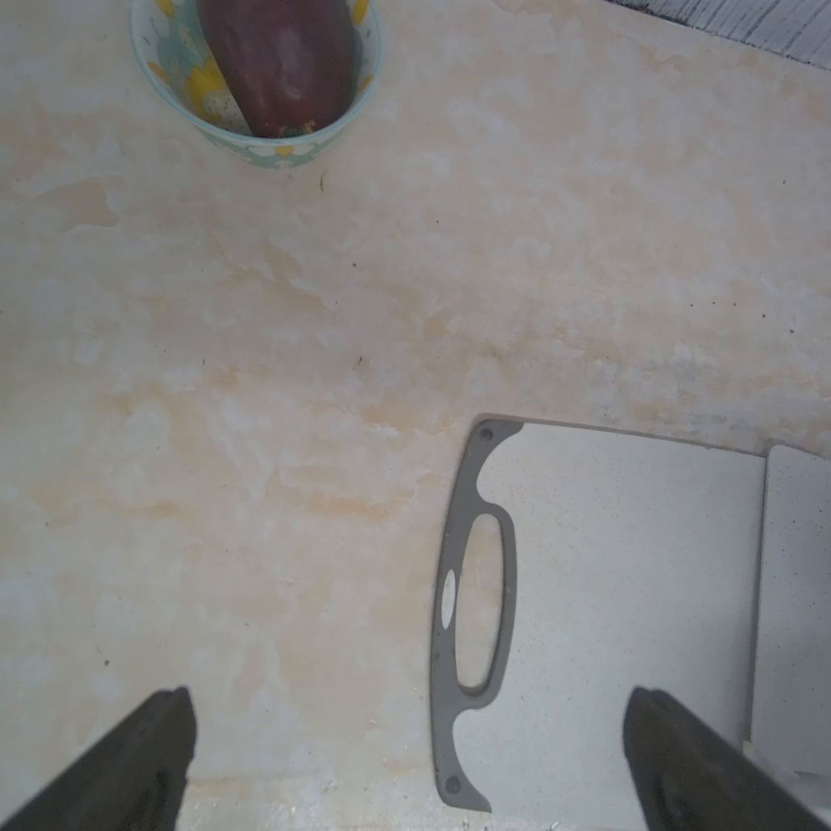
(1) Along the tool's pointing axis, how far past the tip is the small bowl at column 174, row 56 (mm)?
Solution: About 234 mm, forward only.
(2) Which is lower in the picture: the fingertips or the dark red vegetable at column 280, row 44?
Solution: In the picture, the fingertips appear lower than the dark red vegetable at column 280, row 44.
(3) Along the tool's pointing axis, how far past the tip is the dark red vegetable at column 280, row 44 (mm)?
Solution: About 201 mm, forward only.
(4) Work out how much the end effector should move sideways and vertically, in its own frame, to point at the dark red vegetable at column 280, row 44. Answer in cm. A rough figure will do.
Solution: It's 5 cm to the left and 14 cm up in the gripper's frame.
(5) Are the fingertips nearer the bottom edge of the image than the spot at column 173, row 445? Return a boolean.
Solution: True.
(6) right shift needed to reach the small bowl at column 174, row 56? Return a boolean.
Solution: false
